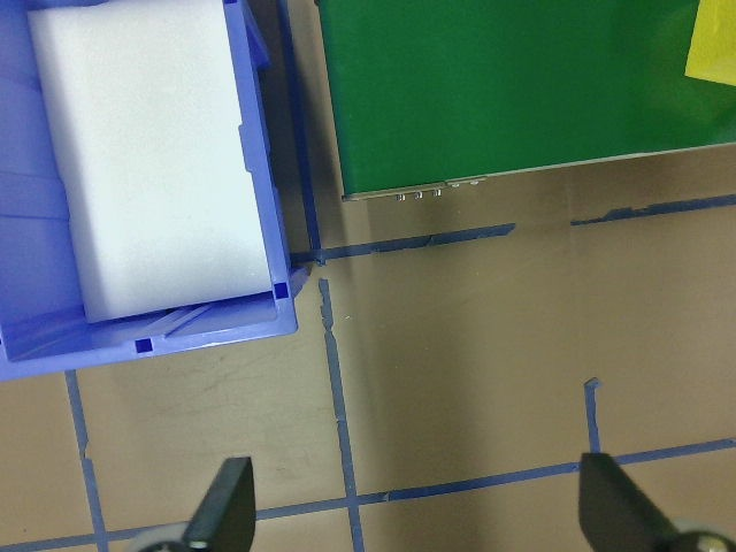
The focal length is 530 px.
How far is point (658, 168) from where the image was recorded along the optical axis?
490 mm

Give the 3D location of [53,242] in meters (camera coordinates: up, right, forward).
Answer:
(0.027, -0.253, 0.421)

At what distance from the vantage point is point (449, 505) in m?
0.515

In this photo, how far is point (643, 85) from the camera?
411 millimetres

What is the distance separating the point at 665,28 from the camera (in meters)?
0.408

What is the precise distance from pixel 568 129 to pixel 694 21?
126 mm

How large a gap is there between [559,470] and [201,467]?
0.343 meters

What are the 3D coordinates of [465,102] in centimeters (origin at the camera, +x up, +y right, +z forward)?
(13.4, 7.1, 40.9)

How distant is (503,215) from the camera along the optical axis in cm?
49.0

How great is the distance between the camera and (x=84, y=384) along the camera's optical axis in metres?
0.495

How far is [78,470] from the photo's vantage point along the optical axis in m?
0.503

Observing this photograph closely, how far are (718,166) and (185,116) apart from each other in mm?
478

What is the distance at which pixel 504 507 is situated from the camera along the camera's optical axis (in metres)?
0.517

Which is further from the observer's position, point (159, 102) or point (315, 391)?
point (315, 391)

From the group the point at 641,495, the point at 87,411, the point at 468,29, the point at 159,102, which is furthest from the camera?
the point at 87,411

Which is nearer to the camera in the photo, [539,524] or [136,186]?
[136,186]

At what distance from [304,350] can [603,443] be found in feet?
0.989

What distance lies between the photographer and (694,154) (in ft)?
1.606

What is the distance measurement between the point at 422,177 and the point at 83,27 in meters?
0.303

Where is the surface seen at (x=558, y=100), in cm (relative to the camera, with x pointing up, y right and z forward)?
(13.6, 14.3, 41.1)

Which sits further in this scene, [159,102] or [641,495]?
[159,102]

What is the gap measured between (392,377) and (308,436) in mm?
98

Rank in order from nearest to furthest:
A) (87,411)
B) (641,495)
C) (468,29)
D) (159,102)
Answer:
(641,495)
(468,29)
(159,102)
(87,411)
